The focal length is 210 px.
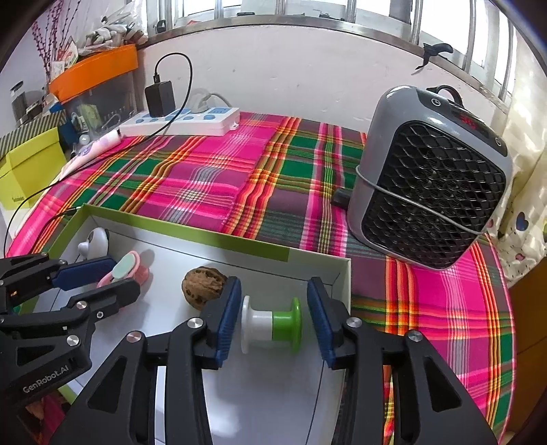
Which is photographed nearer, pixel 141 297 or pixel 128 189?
pixel 141 297

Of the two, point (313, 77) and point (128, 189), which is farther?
point (313, 77)

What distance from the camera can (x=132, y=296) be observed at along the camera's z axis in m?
0.115

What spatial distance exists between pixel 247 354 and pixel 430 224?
14.9cm

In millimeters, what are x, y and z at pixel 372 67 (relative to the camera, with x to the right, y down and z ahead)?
(197, -316, 284)

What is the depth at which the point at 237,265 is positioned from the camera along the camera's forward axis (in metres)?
0.150

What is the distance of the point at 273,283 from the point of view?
144 millimetres

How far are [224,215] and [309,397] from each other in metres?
0.160

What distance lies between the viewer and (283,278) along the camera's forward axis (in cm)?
14.7

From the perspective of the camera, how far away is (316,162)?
25.5 centimetres

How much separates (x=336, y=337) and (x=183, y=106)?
36.5cm

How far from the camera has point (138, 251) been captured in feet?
0.506

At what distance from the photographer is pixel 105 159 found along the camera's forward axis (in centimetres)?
26.6

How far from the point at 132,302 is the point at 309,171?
8.71 inches

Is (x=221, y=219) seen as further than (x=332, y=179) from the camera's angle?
No

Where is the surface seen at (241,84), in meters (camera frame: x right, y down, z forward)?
(-0.066, -0.320, 0.380)

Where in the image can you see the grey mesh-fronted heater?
(434, 178)

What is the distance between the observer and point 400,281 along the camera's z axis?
14.5cm
